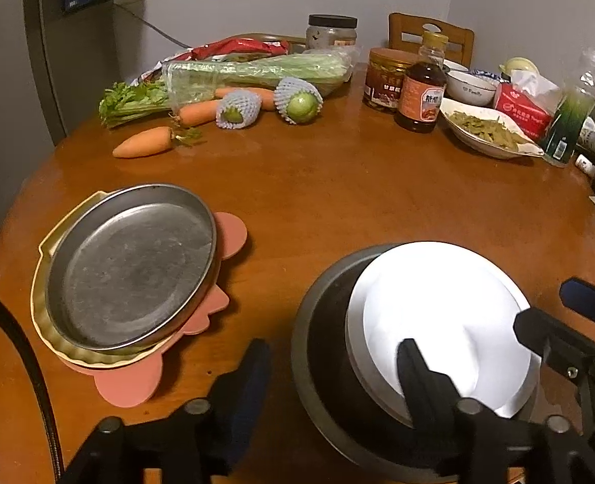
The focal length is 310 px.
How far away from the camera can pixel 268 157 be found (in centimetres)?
35.0

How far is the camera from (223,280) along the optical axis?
0.231m

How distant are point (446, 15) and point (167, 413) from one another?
1777mm

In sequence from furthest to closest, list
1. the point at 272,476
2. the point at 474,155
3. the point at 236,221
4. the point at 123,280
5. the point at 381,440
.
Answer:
the point at 474,155 → the point at 236,221 → the point at 123,280 → the point at 272,476 → the point at 381,440

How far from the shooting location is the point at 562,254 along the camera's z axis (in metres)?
0.254

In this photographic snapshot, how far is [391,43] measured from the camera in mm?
1041

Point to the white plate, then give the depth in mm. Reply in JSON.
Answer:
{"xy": [436, 312], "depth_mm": 162}

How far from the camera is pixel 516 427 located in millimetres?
57

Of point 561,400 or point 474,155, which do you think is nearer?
point 561,400

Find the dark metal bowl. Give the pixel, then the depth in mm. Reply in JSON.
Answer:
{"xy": [324, 368], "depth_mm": 140}

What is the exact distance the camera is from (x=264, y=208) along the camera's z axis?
287 mm

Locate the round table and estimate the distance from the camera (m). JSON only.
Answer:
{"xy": [339, 195], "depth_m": 0.303}

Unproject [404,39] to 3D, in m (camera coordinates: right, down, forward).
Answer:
(0.422, -0.881, 1.076)

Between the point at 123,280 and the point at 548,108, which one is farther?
the point at 548,108

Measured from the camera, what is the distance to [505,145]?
1.242 feet

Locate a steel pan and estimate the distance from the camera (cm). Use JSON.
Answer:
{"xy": [128, 266], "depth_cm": 20.5}

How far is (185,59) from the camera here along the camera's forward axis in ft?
1.546

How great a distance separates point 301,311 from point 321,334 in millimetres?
18

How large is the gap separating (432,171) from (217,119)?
0.926 ft

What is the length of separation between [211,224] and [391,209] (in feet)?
0.565

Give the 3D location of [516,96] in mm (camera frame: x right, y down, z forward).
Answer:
(391, -283, 427)
